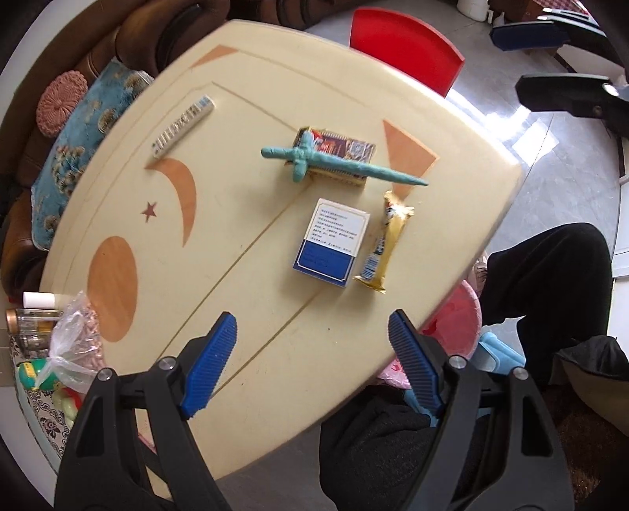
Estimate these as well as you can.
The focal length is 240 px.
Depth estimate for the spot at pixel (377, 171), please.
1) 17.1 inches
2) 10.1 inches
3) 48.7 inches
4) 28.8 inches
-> 2)
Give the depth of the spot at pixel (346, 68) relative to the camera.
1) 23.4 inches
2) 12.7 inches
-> 2)
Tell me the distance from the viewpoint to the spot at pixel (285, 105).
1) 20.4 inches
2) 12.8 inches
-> 2)
